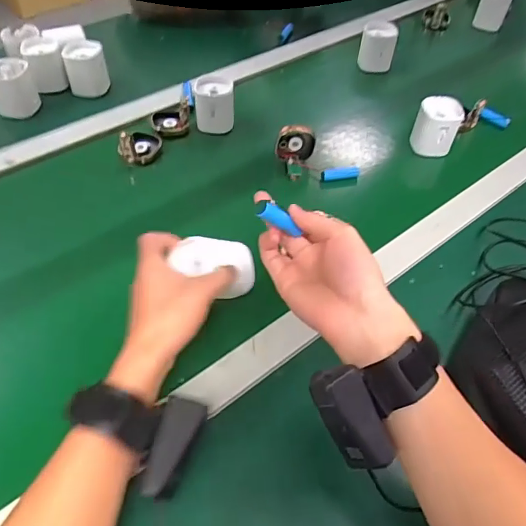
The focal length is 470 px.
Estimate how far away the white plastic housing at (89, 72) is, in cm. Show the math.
Edges: (79, 39), (93, 98)
Real size ≈ 9.7 cm
Size in pixels = √((93 - 79)² + (98 - 39)²) = 61 px
Depth = focal length × real size / size in pixels = 470 × 9.7 / 61 = 74.7 cm
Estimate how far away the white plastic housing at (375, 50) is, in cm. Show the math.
Edges: (383, 20), (372, 73)
Real size ≈ 9.6 cm
Size in pixels = √((383 - 372)² + (73 - 20)²) = 54 px
Depth = focal length × real size / size in pixels = 470 × 9.6 / 54 = 83.6 cm
